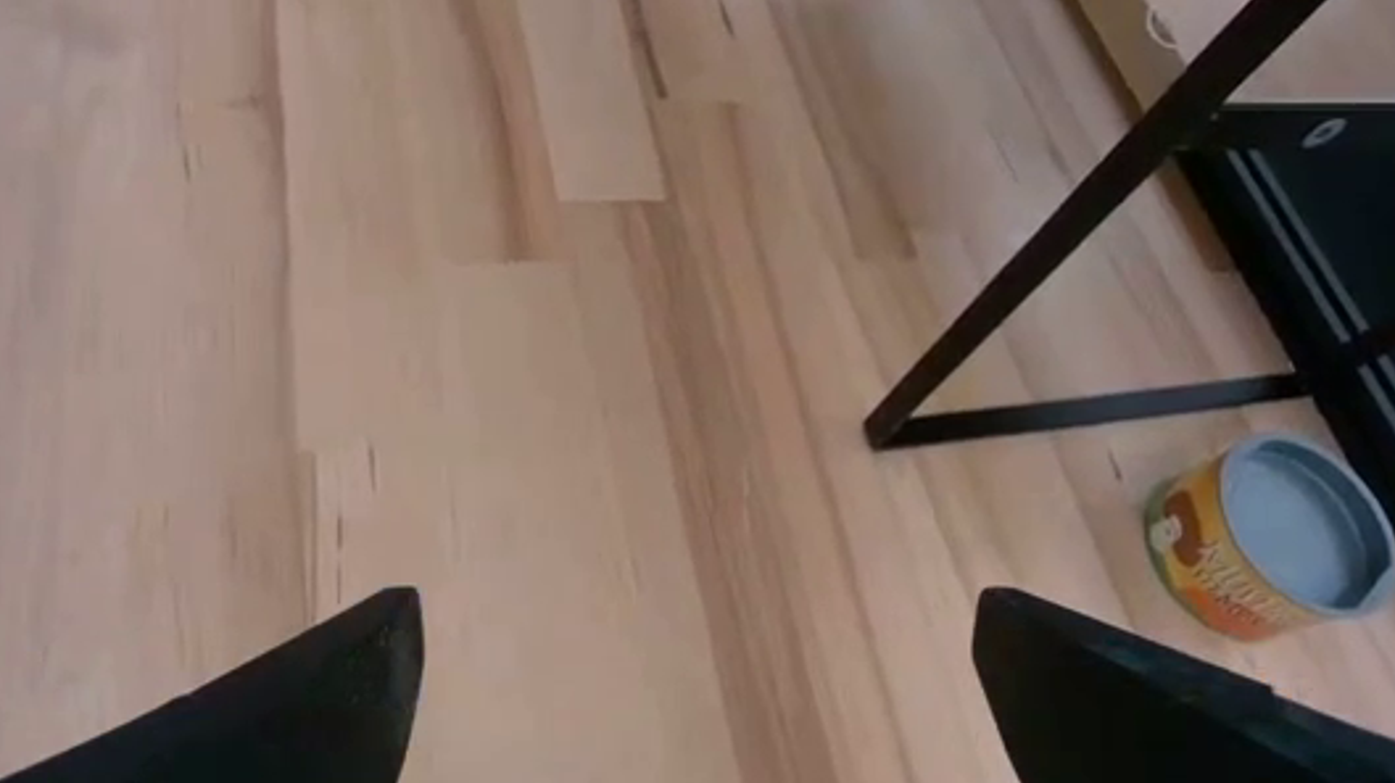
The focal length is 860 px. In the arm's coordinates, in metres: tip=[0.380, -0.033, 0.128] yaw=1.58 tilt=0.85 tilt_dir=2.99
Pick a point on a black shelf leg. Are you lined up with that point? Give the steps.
Black shelf leg: pixel (1003, 296)
Where the gripper would land if lowered vertically: (575, 773)
Offset right in the picture ≈ 0.095 m
Offset up in the picture ≈ 0.107 m
Picture right, in the arm's axes = (cos(yaw), sin(yaw)) = (cos(1.58), sin(1.58)) = (-0.009, 1.000)
Picture up, in the arm's axes = (-sin(yaw), cos(yaw)) = (-1.000, -0.009)
Move = offset right · picture right + offset up · picture up = 0.095 · (-0.009, 1.000) + 0.107 · (-1.000, -0.009) = (-0.108, 0.094) m
Goal = tip + move = (0.380, -0.033) + (-0.108, 0.094) = (0.272, 0.061) m
Length of the move = √((-0.108)² + 0.094²) = 0.143 m
Lined up (within 0.02 m)? 0.143 ≥ 0.02, so no
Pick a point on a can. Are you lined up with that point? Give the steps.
Can: pixel (1275, 549)
Where the gripper would land if lowered vertically: (575, 773)
Offset right in the picture ≈ 0.224 m
Offset up in the picture ≈ 0.072 m
Picture right, in the arm's axes = (cos(yaw), sin(yaw)) = (cos(1.58), sin(1.58)) = (-0.009, 1.000)
Picture up, in the arm's axes = (-sin(yaw), cos(yaw)) = (-1.000, -0.009)
Move = offset right · picture right + offset up · picture up = 0.224 · (-0.009, 1.000) + 0.072 · (-1.000, -0.009) = (-0.074, 0.223) m
Goal = tip + move = (0.380, -0.033) + (-0.074, 0.223) = (0.306, 0.190) m
Length of the move = √((-0.074)² + 0.223²) = 0.235 m
Lined up (within 0.02 m)? 0.235 ≥ 0.02, so no
